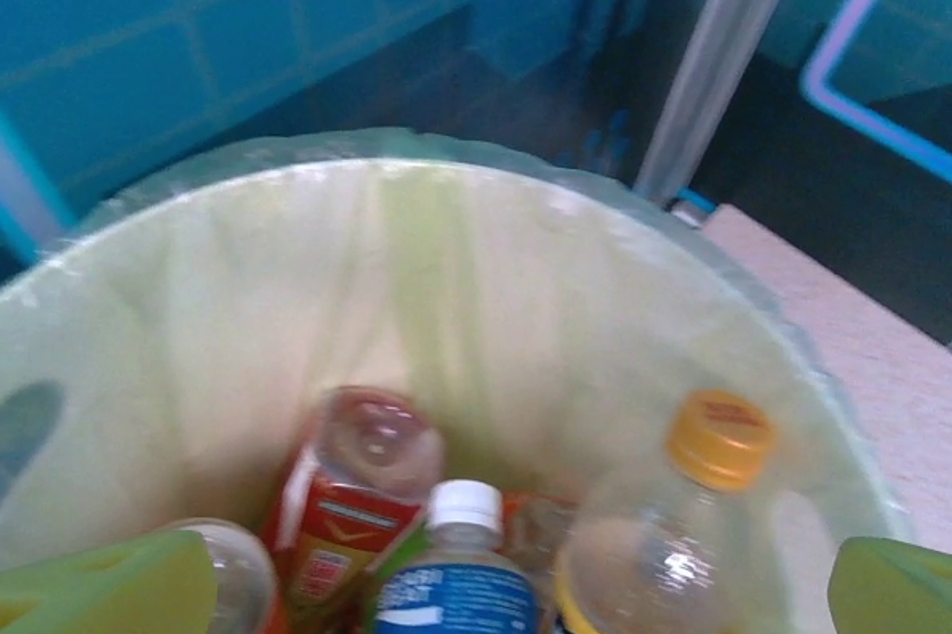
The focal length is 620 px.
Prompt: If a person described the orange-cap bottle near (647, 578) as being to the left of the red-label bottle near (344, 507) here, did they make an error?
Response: yes

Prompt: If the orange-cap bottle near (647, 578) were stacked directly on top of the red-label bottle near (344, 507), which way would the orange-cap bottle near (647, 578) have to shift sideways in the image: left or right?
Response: left

